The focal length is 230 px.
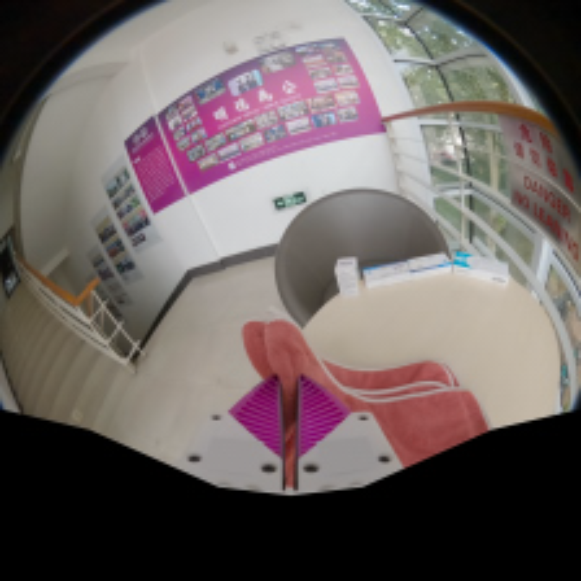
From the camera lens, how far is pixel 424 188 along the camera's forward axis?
5.859 feet

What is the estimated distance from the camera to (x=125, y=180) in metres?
2.157

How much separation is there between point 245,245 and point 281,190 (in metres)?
0.811

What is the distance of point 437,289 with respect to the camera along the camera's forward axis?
16.18 inches

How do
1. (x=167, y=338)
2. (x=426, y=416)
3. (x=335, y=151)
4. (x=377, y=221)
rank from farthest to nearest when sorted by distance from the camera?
(x=167, y=338), (x=335, y=151), (x=377, y=221), (x=426, y=416)

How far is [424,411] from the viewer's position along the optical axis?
21.8 centimetres

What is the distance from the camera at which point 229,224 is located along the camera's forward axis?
8.164 feet

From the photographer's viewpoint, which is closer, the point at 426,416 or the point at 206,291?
the point at 426,416

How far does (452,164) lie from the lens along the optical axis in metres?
1.667

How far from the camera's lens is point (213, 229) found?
2556mm

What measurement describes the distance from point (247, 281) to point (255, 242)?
523 millimetres

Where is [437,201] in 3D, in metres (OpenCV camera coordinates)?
(1.595, -0.967, 1.955)

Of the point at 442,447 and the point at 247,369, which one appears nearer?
the point at 442,447

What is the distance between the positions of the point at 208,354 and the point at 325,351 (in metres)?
1.477

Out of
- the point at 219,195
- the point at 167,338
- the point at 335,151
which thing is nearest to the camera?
the point at 335,151

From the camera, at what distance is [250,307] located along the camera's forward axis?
77.26 inches

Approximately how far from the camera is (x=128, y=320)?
4088 mm

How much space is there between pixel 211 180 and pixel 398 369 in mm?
2489

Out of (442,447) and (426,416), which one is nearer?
(442,447)

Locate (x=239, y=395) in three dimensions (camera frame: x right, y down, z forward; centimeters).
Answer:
(-30.8, 64.0, 124.5)

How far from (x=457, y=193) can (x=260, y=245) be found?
2.471m

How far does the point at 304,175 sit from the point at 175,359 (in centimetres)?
207.9

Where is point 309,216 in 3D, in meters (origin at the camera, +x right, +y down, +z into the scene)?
(0.092, -0.354, 1.059)
